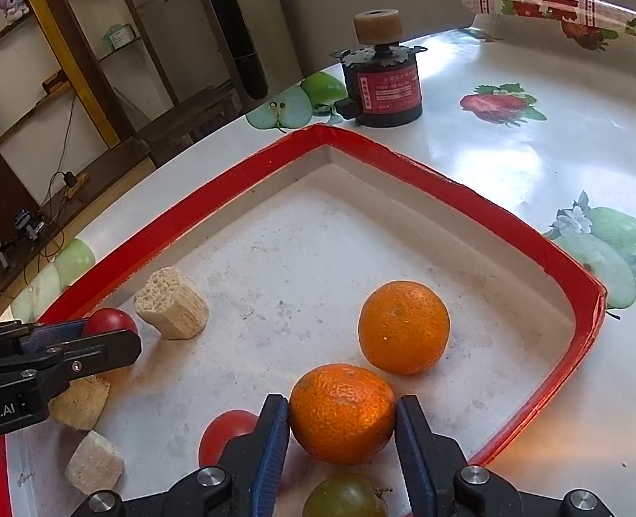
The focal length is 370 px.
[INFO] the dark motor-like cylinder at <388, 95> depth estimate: 25.8 centimeters
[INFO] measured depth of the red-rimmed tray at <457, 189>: 16.5 centimeters
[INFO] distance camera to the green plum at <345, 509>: 9.3 centimeters
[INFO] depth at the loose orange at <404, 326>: 12.3 centimeters
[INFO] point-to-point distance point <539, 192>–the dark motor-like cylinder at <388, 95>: 13.1 centimeters
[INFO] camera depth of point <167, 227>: 21.9 centimeters
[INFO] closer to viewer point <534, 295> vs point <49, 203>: point <534, 295>
